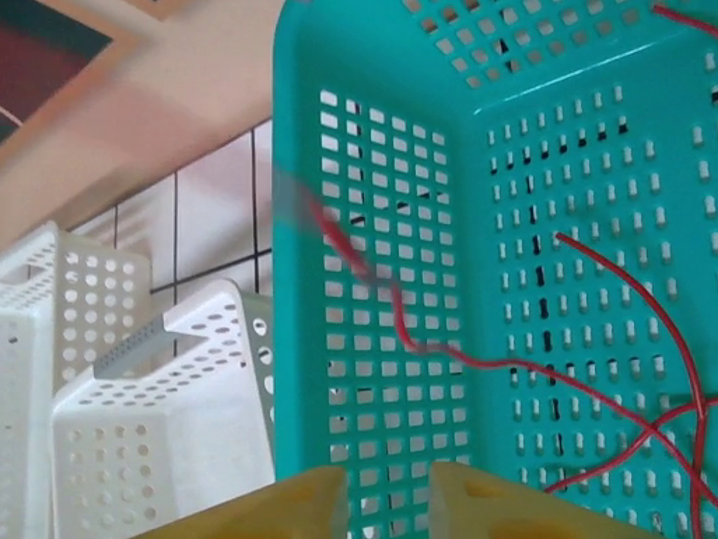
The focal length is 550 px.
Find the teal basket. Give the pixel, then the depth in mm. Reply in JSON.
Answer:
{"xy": [296, 227], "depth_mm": 219}

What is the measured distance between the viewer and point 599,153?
0.246 meters

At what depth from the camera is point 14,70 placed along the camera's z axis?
353 mm

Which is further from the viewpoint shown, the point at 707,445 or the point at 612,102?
the point at 612,102

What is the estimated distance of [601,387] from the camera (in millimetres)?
229

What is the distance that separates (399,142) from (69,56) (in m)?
0.220

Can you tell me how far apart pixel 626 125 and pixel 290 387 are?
0.184 meters

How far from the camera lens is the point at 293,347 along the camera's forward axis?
0.679 ft

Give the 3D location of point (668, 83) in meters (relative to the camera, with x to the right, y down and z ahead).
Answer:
(0.131, -0.079, 0.232)

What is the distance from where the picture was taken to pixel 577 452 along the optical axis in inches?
9.12

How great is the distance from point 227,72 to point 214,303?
0.559ft

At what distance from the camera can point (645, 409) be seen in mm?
217

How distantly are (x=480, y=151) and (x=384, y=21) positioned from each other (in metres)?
0.081

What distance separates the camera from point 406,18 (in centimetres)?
24.3

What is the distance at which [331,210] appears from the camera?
0.756ft

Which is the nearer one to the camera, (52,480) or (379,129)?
(379,129)

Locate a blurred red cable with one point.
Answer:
(349, 252)

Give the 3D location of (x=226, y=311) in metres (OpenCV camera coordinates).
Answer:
(-0.070, 0.022, 0.294)

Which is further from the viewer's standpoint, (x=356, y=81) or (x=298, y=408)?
(x=356, y=81)
